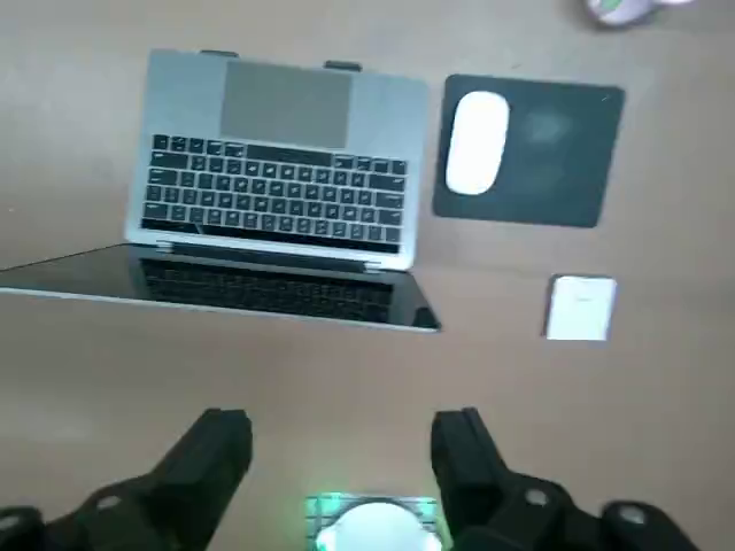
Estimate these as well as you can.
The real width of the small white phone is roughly 0.084 m.
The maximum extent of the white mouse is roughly 0.114 m.
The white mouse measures 0.061 m across.
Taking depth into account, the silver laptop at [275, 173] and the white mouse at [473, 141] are 0.223 m apart.
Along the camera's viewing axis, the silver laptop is 0.474 m out.
